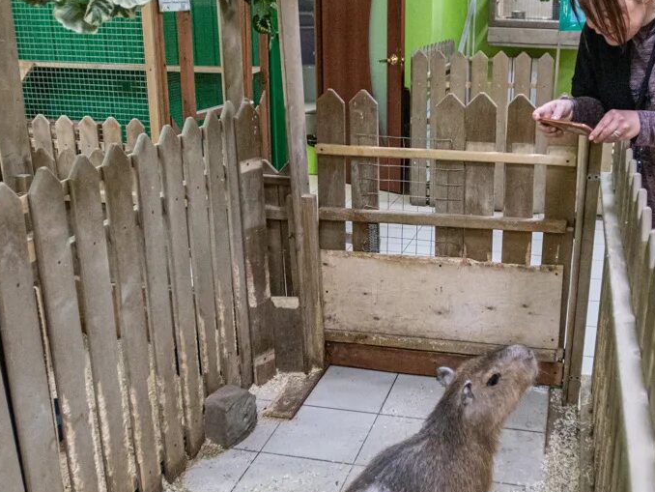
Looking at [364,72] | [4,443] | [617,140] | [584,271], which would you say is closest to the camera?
[4,443]

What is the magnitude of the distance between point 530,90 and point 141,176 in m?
4.30

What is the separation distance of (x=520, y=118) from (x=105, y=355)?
1767 millimetres

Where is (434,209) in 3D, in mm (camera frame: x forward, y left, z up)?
(3336, -444, 152)

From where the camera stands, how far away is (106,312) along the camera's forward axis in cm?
230

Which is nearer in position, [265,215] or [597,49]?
[597,49]

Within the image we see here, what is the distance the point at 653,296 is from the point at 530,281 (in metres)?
1.64

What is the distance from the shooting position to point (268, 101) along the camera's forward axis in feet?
19.1

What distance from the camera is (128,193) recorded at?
2.37m

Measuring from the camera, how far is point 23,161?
2.20m

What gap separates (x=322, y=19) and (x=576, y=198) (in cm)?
437

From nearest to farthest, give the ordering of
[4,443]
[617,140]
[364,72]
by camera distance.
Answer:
[4,443] < [617,140] < [364,72]

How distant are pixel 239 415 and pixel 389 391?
0.70m

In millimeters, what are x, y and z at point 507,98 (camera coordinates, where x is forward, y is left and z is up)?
(6181, -1382, 1132)

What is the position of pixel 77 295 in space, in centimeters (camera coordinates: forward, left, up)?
(230, 72, -14)

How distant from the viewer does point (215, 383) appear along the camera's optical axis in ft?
9.97

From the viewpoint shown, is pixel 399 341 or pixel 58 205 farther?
pixel 399 341

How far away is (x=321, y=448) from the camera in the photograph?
290 cm

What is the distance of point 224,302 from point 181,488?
0.72 m

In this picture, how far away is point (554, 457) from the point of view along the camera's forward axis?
2.82 m

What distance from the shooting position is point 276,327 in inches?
136

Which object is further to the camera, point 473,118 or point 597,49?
point 473,118

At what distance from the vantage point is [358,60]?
6899 mm
